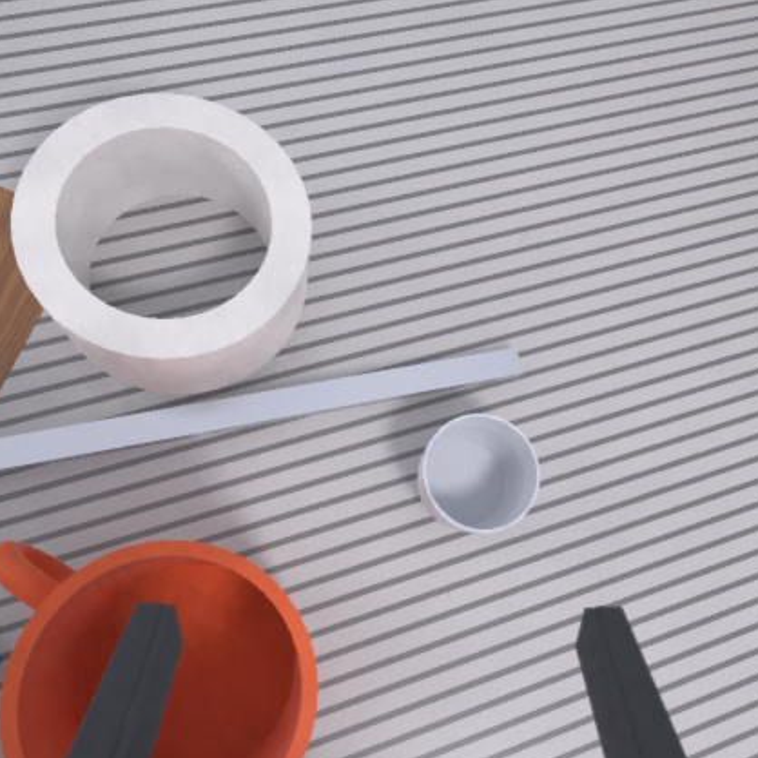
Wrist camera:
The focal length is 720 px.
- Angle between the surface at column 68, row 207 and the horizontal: 90°
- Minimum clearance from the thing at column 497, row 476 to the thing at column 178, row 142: 3 inches
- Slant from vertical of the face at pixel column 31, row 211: 90°
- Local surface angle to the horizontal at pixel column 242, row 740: 0°
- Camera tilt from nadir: 18°
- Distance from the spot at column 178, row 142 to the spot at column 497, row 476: 7 inches
